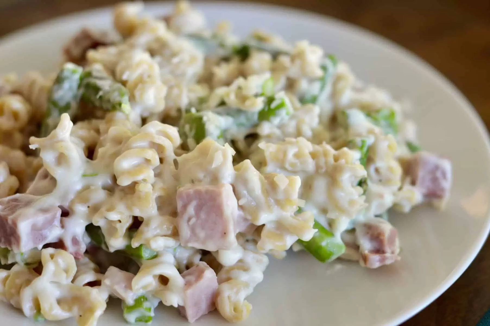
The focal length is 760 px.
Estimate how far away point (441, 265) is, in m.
0.187
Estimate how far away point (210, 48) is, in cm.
23.2
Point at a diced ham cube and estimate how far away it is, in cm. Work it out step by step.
Position in the image: (207, 216)
Endpoints: (198, 185), (216, 249)
Size in the image = √((216 - 198)² + (249 - 185)²) = 66 px
Actual size ≈ 1.5 cm
Depth = focal length × actual size / size in the image = 760 × 1.5 / 66 = 17.3 cm
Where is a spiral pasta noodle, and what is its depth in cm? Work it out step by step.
Position in the image: (239, 285)
Endpoints: (224, 317), (254, 253)
Size in the image = √((254 - 224)² + (317 - 253)²) = 71 px
Actual size ≈ 1.7 cm
Depth = focal length × actual size / size in the image = 760 × 1.7 / 71 = 18.2 cm
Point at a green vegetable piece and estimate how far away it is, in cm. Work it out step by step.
Position in the image: (62, 96)
Endpoints: (44, 135), (75, 64)
Size in the image = √((75 - 44)² + (135 - 64)²) = 77 px
Actual size ≈ 2.1 cm
Depth = focal length × actual size / size in the image = 760 × 2.1 / 77 = 20.7 cm
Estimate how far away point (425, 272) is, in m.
0.185
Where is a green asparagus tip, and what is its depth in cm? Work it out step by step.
Position in the image: (323, 244)
Endpoints: (298, 240), (341, 254)
Size in the image = √((341 - 298)² + (254 - 240)²) = 45 px
Actual size ≈ 1.1 cm
Depth = focal length × actual size / size in the image = 760 × 1.1 / 45 = 18.6 cm
